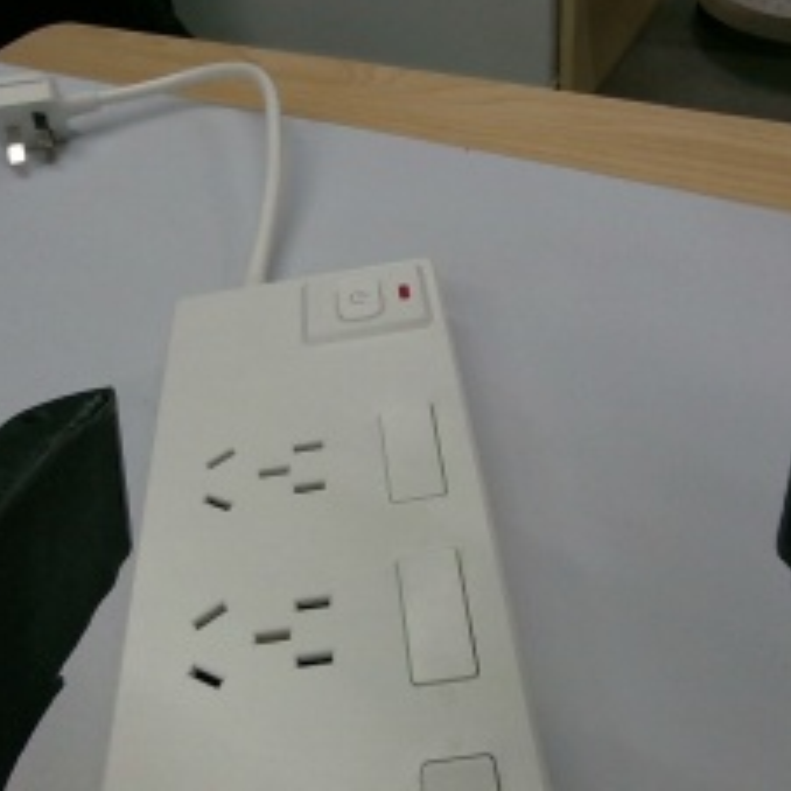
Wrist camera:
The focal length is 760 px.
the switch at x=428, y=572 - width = 1.3 cm
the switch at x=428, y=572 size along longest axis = 2.7 cm
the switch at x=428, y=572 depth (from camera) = 16.7 cm
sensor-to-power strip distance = 15.7 cm
